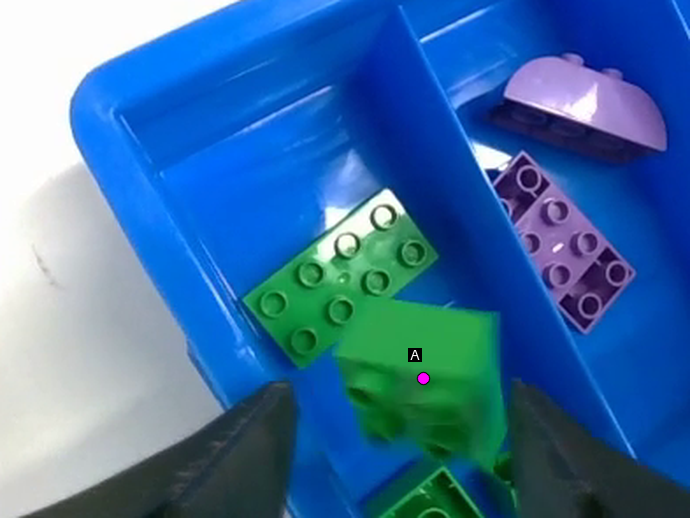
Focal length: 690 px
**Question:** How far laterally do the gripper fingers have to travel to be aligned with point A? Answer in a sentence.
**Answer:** The left/right gap between the gripper fingers and point A measures 0.6 centimeters right.

